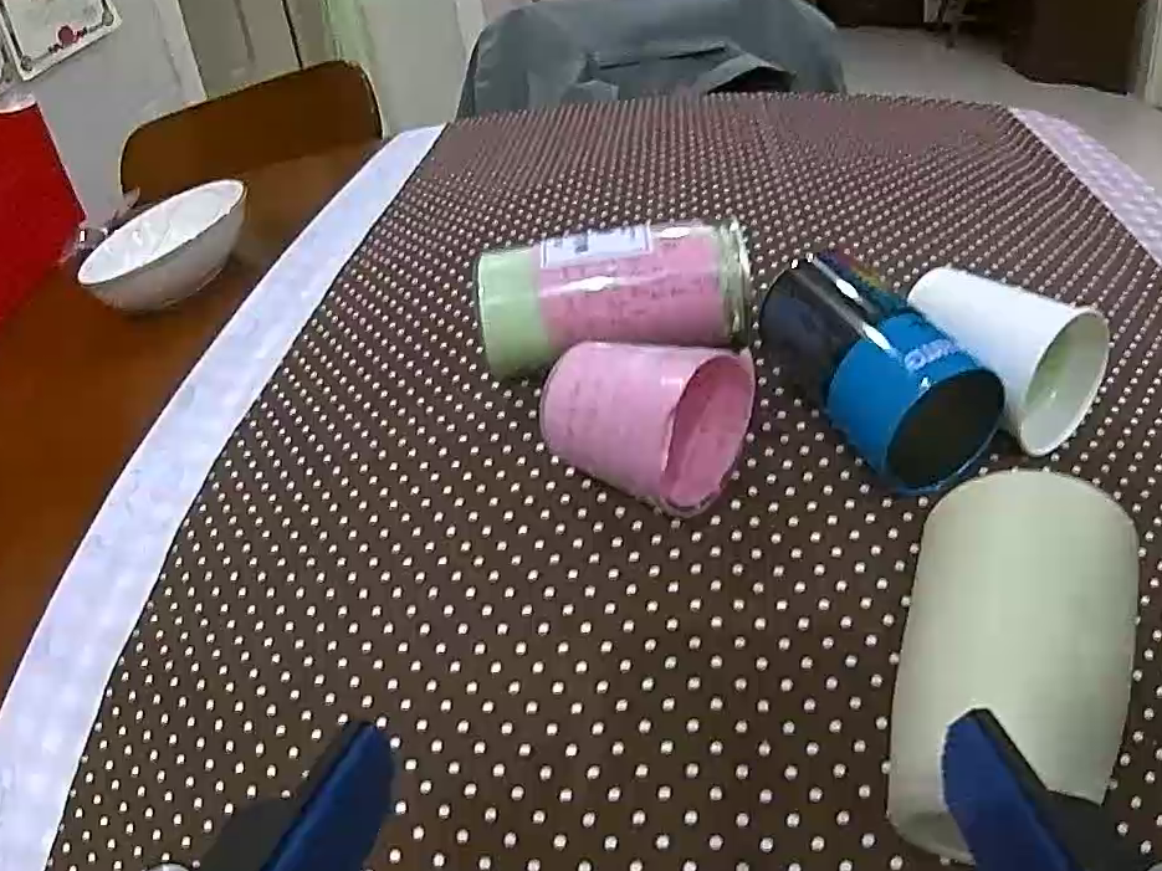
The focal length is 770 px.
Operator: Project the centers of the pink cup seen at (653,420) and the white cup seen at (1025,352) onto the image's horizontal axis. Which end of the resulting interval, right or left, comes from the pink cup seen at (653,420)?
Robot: left
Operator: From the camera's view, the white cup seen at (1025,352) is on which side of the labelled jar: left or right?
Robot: right
